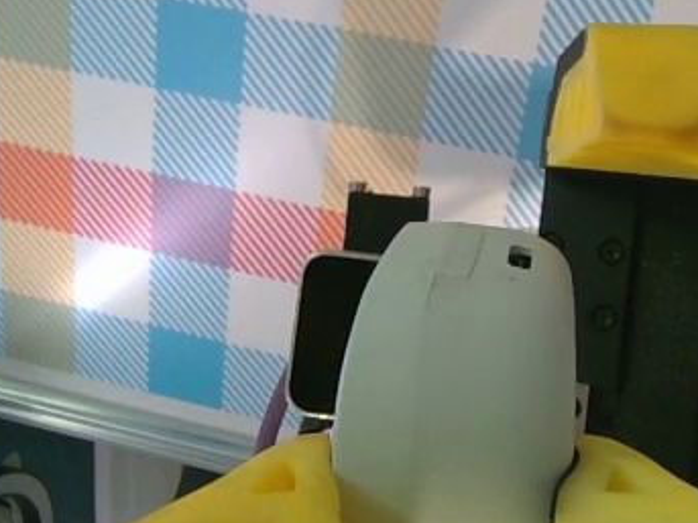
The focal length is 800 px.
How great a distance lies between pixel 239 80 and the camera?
747mm

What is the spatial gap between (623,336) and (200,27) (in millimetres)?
630

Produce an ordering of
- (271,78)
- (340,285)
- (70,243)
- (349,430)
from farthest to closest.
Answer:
(70,243) → (271,78) → (340,285) → (349,430)

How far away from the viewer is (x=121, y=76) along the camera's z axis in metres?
0.780

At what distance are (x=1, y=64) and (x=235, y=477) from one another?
32.56 inches

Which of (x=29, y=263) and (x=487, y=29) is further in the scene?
(x=29, y=263)

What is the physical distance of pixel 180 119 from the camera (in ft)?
2.560

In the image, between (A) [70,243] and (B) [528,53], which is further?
(A) [70,243]

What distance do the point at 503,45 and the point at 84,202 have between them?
461 mm

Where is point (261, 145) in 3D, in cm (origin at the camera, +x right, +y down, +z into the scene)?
(-8.2, -11.1, 76.9)

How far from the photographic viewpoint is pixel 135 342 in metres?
0.911

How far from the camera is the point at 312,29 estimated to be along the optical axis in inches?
27.84

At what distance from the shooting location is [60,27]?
77.7 cm

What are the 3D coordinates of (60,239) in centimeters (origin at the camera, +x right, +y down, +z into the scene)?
(-30.3, -2.6, 88.0)

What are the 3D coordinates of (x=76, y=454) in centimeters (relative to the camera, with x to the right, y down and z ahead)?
(-90.8, 64.3, 285.8)

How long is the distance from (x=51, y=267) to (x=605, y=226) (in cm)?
80.7

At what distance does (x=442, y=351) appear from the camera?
87 mm

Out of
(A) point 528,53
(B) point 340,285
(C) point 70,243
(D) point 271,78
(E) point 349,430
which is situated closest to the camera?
(E) point 349,430

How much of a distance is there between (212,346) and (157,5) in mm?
358

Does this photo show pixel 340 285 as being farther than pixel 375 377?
Yes

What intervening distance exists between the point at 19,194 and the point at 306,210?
0.316 metres

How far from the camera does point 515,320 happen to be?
0.089 meters

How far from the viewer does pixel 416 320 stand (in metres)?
0.090
